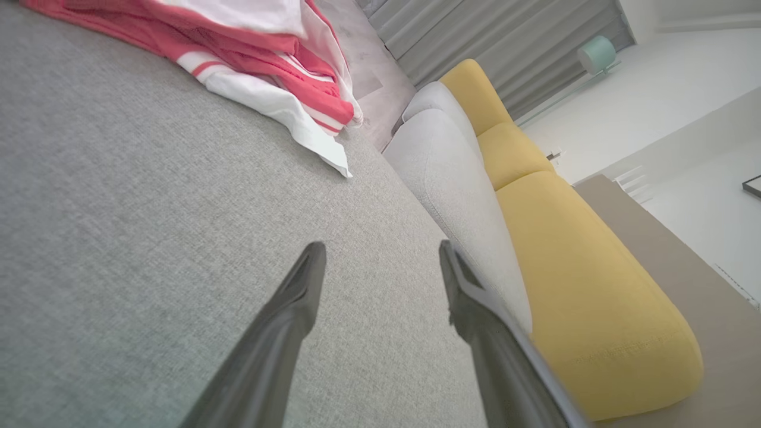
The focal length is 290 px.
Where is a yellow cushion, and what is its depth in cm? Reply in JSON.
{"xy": [614, 337], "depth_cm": 71.0}
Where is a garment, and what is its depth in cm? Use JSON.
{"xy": [257, 48], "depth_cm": 20.4}
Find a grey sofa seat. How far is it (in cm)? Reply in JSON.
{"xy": [167, 200], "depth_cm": 13.7}
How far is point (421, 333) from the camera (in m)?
0.242
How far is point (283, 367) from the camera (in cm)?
6.9
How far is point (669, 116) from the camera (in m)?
1.669
